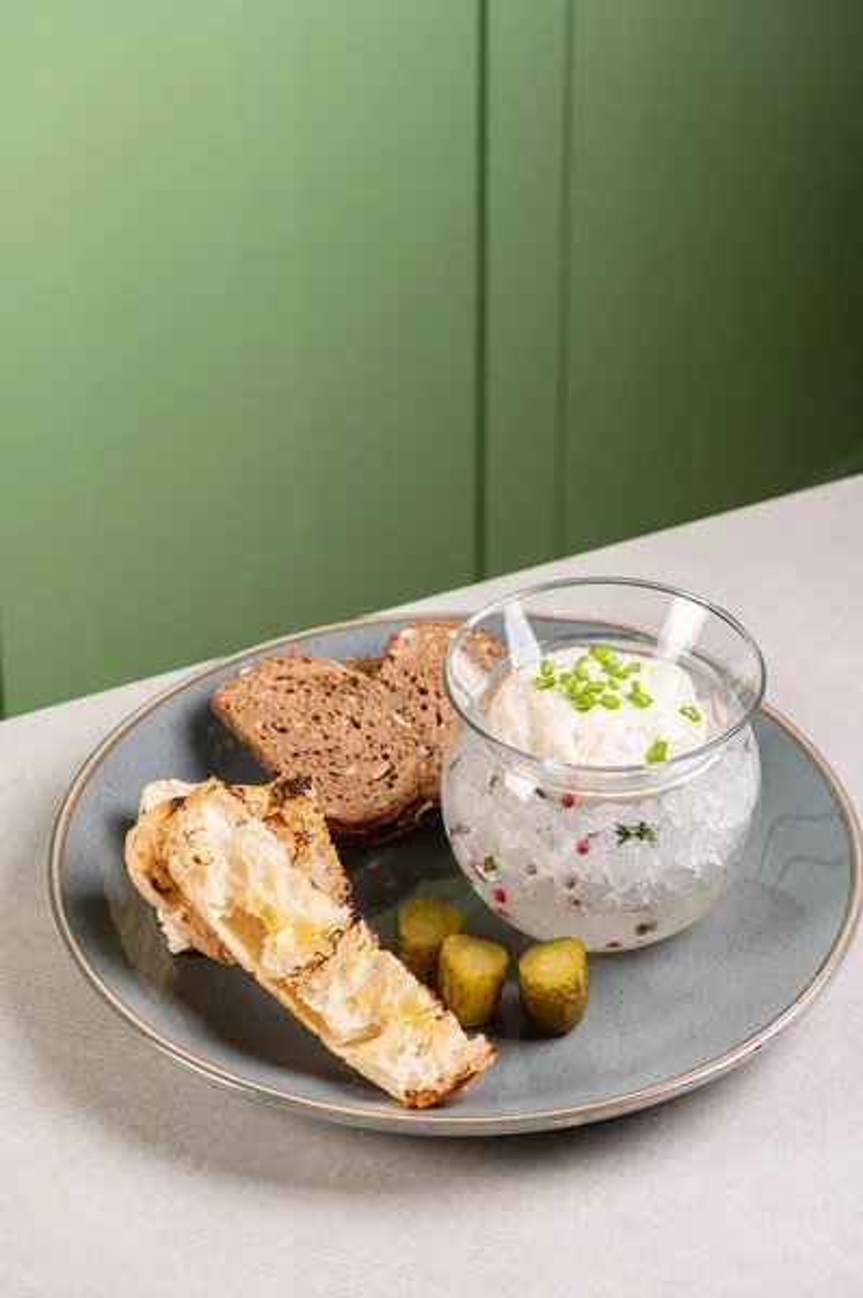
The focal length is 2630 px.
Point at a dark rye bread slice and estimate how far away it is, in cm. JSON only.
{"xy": [327, 736], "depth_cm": 94.5}
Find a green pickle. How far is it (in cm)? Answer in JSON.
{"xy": [554, 985], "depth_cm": 80.3}
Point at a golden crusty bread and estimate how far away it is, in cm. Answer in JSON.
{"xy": [310, 948], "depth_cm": 78.5}
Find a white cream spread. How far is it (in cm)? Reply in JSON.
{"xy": [600, 721], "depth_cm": 83.2}
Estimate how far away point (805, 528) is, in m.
1.135
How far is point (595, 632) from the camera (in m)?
0.957
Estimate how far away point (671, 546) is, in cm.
111.5
